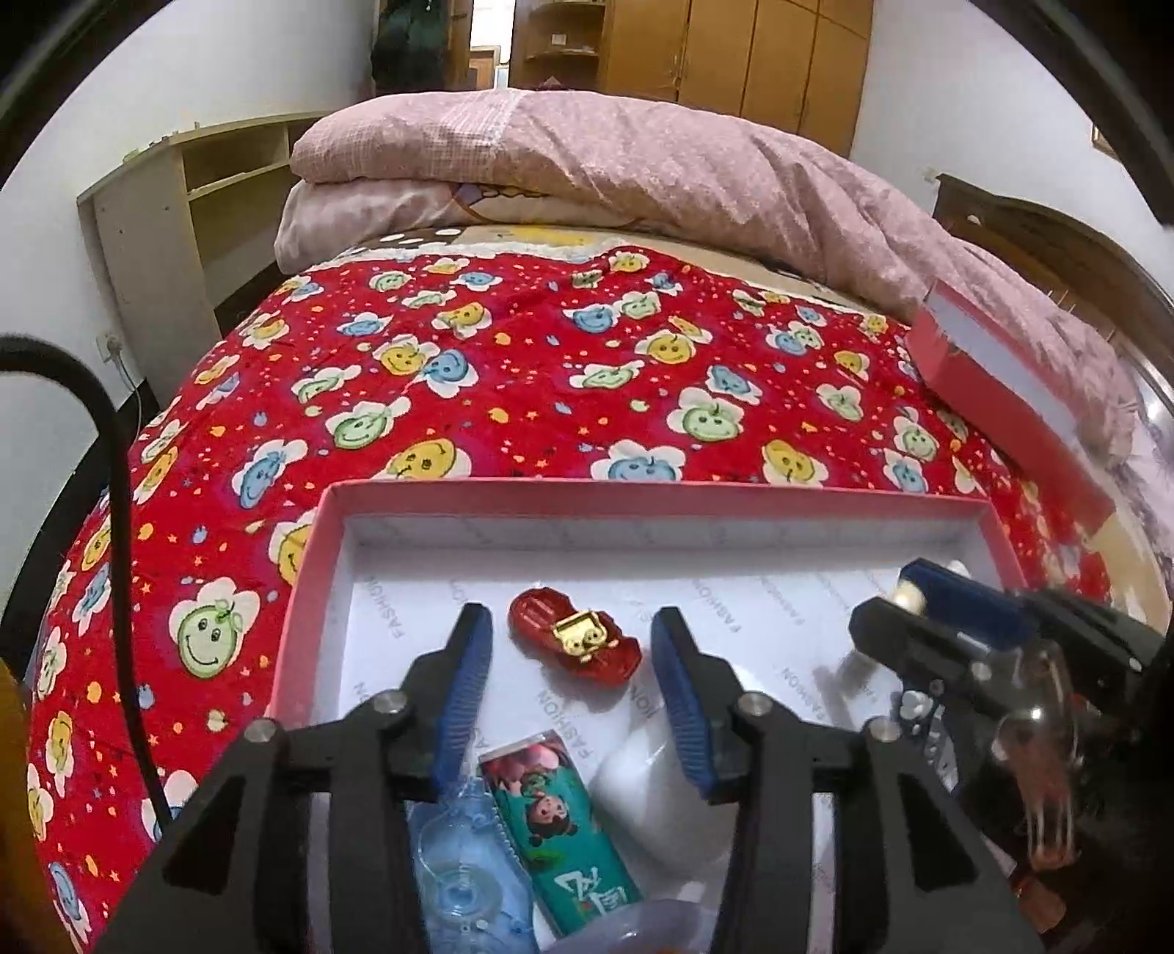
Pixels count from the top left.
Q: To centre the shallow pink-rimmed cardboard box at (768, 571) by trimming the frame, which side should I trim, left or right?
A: left
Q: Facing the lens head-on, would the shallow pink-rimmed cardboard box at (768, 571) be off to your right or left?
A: left
